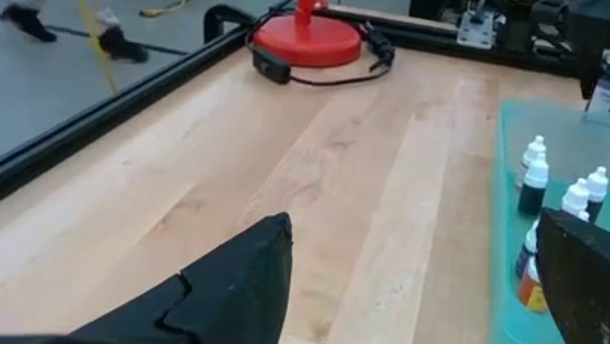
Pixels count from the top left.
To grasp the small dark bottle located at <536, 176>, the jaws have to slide right.
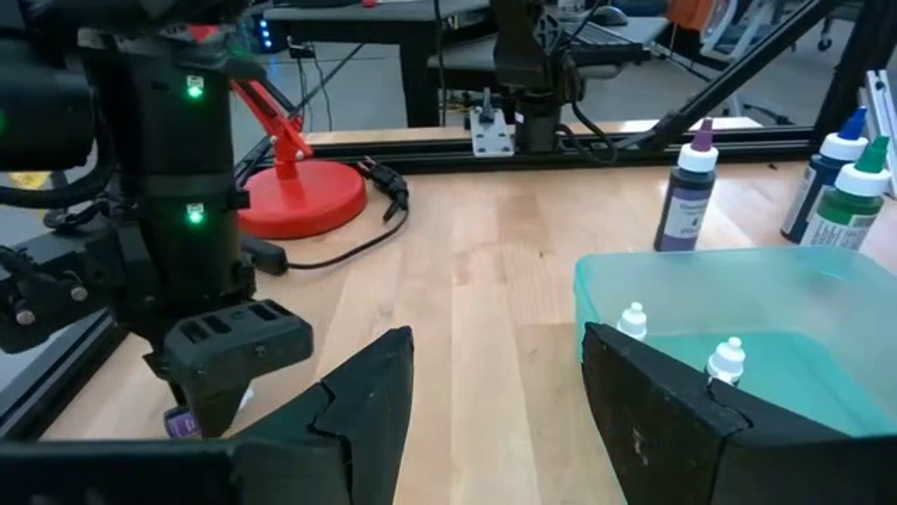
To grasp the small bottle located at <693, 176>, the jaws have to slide right.
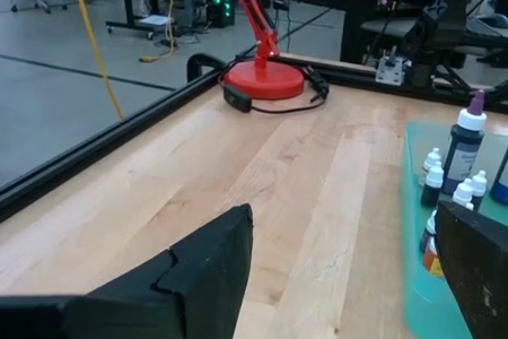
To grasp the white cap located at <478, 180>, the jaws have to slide right.
